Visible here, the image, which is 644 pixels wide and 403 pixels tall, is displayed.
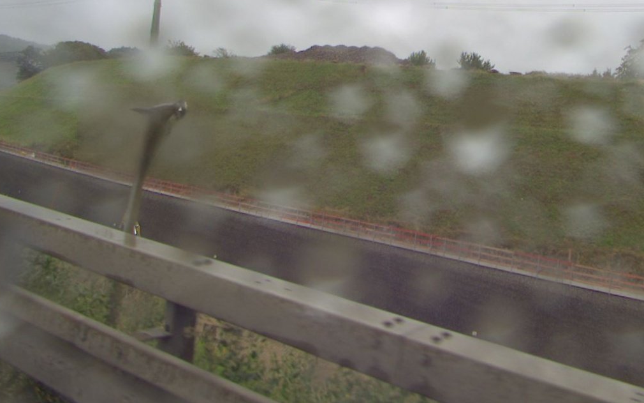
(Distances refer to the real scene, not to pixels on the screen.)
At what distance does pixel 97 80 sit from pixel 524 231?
46.9m

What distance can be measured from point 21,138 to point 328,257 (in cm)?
5175

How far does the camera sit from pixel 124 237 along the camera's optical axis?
1445 inches

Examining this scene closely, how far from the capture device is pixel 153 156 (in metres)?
3.27

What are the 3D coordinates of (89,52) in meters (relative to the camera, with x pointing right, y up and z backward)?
(-1.07, 0.68, -3.09)

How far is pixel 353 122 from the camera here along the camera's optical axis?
7363cm

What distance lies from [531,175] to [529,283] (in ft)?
45.7

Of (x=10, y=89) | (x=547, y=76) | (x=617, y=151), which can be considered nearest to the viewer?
(x=10, y=89)

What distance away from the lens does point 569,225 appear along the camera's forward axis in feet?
150

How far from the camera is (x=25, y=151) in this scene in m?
3.00

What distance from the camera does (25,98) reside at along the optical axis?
2.99 metres

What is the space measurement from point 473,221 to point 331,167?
20.4 metres

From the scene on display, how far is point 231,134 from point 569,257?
1584 inches

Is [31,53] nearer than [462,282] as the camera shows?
Yes

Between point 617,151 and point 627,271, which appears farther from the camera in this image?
point 617,151

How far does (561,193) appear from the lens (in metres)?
49.2

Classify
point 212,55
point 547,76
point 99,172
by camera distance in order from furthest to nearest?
point 547,76
point 212,55
point 99,172

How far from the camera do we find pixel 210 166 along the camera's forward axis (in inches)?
132

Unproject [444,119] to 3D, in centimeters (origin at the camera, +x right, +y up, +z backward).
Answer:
(1393, 901, -7021)

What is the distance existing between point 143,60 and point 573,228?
46.5m

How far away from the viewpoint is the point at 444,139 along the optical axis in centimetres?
6302

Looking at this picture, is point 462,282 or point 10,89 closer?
point 10,89

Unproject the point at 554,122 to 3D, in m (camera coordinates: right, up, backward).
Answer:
(23.68, 7.65, -61.31)
